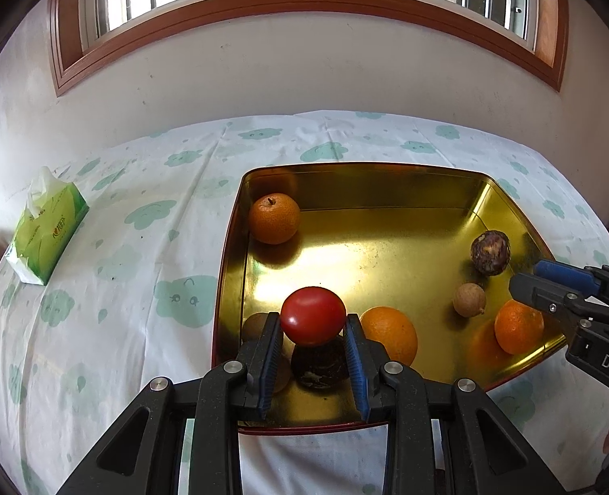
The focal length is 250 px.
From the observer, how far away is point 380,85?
0.461 meters

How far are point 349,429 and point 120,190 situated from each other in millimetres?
377

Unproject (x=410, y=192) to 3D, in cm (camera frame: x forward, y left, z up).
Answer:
(21.2, -9.8, 5.2)

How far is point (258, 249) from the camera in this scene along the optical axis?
0.642ft

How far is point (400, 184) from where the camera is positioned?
0.206m

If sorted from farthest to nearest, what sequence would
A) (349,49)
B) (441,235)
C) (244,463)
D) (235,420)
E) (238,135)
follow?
1. (349,49)
2. (238,135)
3. (441,235)
4. (244,463)
5. (235,420)

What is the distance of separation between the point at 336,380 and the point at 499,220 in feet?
0.690

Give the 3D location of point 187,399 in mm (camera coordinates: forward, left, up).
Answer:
(64, 39, -50)

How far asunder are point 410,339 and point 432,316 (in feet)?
0.164

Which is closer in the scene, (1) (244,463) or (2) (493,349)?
(1) (244,463)

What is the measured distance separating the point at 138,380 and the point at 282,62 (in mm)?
579

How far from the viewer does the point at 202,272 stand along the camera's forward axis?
18.2 centimetres

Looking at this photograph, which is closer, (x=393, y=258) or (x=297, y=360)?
(x=297, y=360)

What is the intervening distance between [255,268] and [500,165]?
0.434 metres

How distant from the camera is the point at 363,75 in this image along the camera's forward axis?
0.447 meters

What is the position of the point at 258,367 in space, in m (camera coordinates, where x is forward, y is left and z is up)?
(0.077, 0.016, -0.041)

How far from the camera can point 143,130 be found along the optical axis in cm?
50.5

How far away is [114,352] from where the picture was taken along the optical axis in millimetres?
133

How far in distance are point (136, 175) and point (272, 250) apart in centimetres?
27.3

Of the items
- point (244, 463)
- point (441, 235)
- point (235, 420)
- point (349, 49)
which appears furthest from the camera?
point (349, 49)

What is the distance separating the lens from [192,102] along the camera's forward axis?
475 millimetres

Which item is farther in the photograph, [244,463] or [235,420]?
[244,463]

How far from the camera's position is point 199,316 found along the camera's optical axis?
6.18 inches
